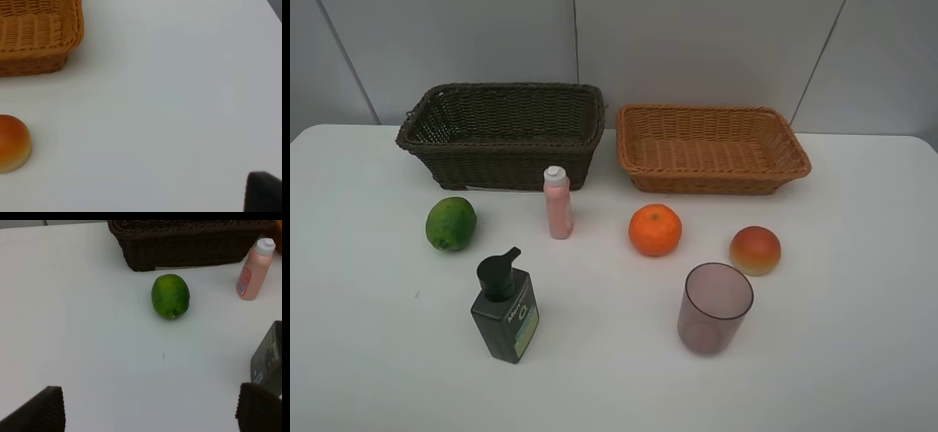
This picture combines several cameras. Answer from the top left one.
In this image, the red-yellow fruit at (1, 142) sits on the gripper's left.
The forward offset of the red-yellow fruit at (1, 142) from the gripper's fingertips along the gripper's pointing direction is 10 inches.
